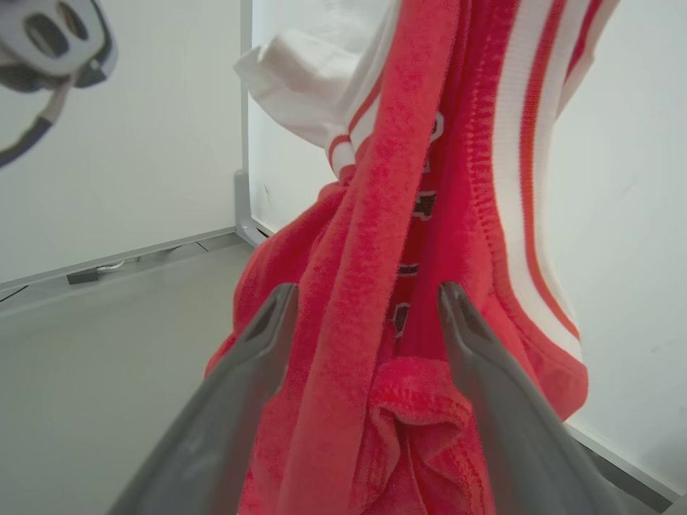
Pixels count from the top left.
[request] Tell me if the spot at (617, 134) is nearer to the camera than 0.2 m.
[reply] no
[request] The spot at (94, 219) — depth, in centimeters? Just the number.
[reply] 71.6
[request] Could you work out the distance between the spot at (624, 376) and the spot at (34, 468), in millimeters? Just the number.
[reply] 809
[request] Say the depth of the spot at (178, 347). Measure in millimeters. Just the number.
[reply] 611
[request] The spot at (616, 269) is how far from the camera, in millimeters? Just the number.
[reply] 474
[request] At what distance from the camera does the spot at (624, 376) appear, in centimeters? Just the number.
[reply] 49.3
